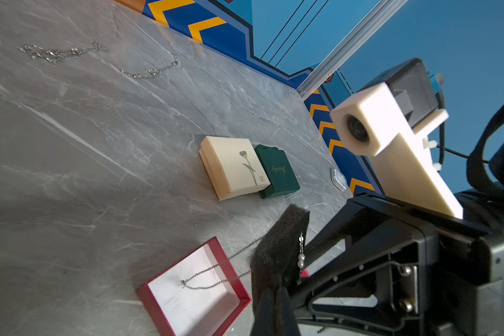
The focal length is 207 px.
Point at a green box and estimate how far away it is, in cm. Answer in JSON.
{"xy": [278, 173], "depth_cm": 38.4}
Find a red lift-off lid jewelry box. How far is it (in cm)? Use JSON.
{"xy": [160, 316], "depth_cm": 18.1}
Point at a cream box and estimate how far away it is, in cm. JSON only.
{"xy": [239, 167], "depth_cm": 31.6}
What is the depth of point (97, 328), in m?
0.17
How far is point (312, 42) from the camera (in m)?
0.68
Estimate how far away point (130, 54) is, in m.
0.32
